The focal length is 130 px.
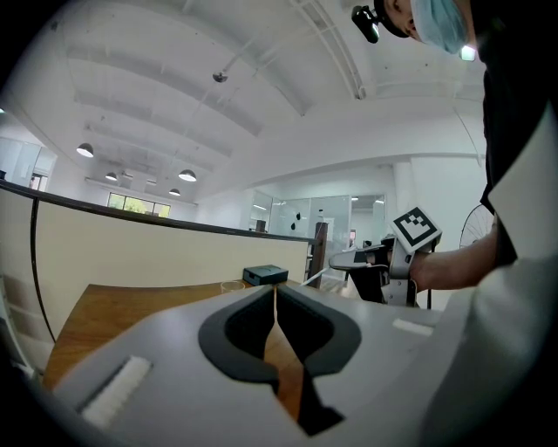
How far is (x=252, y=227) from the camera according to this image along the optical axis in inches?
171.69

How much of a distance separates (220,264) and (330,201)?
12.508ft

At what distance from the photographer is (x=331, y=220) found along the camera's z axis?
3700 millimetres

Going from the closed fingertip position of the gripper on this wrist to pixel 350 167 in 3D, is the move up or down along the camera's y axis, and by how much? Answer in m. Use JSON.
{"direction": "up", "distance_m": 0.932}

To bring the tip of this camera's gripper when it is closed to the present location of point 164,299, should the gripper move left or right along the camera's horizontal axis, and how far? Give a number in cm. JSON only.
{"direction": "left", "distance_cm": 41.4}

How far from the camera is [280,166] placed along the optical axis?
2.638 meters

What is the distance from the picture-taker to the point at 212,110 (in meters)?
2.428

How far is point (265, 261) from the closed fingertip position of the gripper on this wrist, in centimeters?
80.3

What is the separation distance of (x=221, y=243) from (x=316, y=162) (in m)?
2.056

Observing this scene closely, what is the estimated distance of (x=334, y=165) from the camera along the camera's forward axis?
1928 millimetres

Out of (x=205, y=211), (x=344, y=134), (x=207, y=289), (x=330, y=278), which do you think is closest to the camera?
(x=207, y=289)

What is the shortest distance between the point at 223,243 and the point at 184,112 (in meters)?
3.888

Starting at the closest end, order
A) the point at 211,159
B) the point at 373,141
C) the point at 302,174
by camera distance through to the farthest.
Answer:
the point at 373,141, the point at 302,174, the point at 211,159

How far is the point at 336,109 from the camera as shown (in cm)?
192.3

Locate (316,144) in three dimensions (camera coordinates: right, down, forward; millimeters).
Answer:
(724, -1400, 2128)

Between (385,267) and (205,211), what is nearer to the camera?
(385,267)

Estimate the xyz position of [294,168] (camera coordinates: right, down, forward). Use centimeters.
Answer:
(33.0, -100.4, 238.4)

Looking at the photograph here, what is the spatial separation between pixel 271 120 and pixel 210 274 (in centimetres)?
367.2

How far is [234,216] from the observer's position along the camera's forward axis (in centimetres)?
388.2

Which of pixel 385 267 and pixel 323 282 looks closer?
pixel 385 267

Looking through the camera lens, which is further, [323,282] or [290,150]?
[323,282]

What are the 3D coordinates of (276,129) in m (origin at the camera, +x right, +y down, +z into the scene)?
(0.000, -2.330, 2.931)

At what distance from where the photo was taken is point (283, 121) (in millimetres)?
2823

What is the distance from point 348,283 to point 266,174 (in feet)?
11.239

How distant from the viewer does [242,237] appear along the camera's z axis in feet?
2.435

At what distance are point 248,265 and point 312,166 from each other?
1992mm

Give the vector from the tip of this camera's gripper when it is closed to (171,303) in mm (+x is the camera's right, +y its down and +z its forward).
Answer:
(-374, 230, 231)
